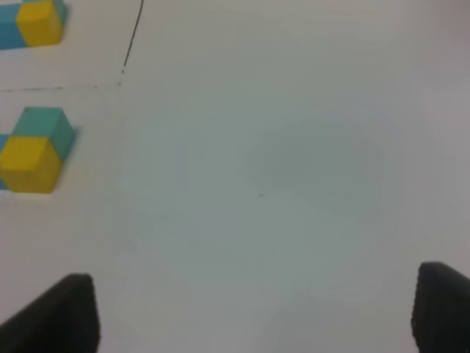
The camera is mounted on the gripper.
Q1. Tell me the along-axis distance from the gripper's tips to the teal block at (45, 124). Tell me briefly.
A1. About 26.2 cm along the axis.

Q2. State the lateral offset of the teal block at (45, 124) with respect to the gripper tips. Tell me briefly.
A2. Estimate: 16.0 cm left.

